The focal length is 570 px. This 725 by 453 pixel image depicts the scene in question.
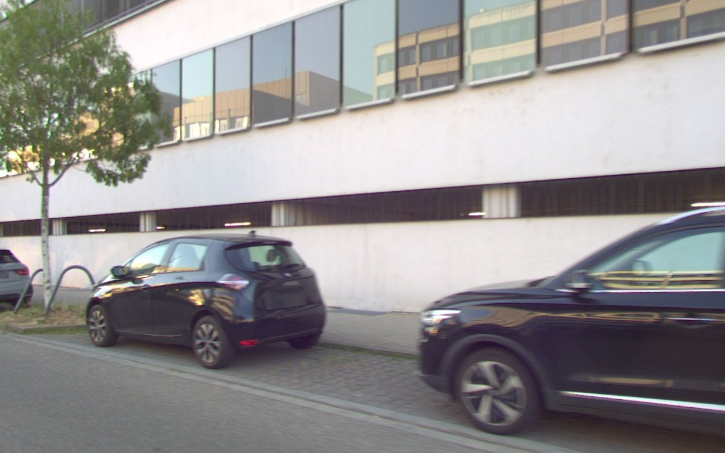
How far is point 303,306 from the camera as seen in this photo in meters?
6.88

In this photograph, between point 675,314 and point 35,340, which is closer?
point 675,314

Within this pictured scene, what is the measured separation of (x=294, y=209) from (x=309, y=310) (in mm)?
6788

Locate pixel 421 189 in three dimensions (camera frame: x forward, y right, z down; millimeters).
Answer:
(10755, 1098, -671)

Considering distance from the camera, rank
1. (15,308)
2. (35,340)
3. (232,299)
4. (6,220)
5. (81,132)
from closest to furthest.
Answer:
(232,299) < (35,340) < (81,132) < (15,308) < (6,220)

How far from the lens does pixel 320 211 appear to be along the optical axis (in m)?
14.1

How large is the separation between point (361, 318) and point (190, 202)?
6964mm

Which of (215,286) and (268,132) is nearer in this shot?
(215,286)

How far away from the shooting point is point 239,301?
6391 mm

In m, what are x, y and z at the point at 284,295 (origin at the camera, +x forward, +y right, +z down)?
(6.70, -0.92, 0.79)

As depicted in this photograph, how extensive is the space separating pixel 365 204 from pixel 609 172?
6.13 meters

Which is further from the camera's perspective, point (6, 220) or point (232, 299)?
point (6, 220)

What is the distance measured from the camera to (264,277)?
21.7 feet

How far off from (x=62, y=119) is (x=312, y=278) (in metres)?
6.67

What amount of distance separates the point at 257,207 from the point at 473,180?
6.44 metres

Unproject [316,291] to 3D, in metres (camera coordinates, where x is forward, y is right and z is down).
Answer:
(7.13, -0.58, 0.79)

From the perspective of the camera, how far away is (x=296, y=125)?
502 inches

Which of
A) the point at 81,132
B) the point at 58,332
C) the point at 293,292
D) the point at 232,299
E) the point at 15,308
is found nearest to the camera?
the point at 232,299

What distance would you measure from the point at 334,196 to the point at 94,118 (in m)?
4.76

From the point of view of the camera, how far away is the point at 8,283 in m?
12.3

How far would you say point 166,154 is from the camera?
51.3ft

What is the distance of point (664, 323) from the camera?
3.54 meters

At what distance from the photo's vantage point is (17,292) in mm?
12341
